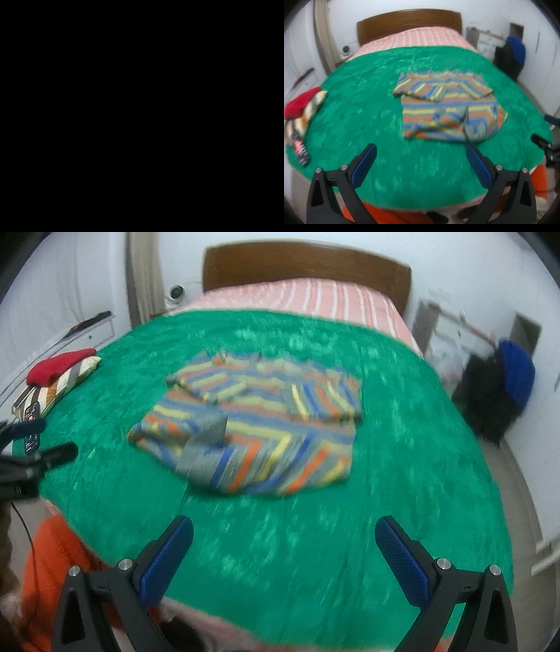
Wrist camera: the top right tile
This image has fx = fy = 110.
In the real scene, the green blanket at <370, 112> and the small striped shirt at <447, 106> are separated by 25.9 centimeters, point to point.
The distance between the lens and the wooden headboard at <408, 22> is 114.6 centimeters.
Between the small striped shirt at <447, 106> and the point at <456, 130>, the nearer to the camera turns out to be the point at <456, 130>.
